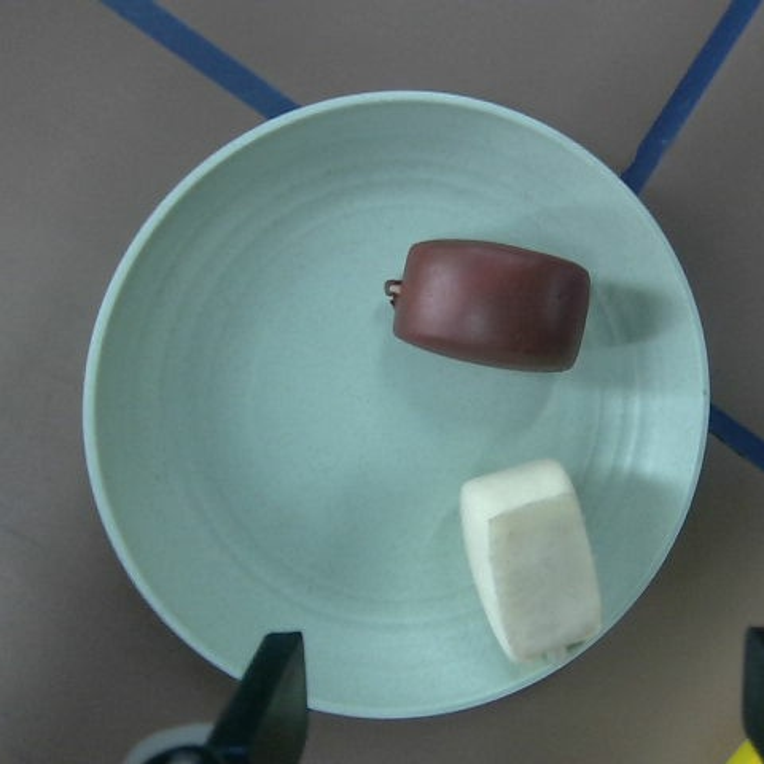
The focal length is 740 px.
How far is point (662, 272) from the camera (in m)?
0.247
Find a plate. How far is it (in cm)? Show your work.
Pixel: (284, 452)
Edge pixels: (396, 93), (396, 717)
Apparent span = 717 - 93 = 624 px
Real span ~ 19.6 cm
Depth = focal length * real span / apparent span = 740 * 19.6 / 624 = 23.2 cm
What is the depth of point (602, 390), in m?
0.264
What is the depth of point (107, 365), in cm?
21.4
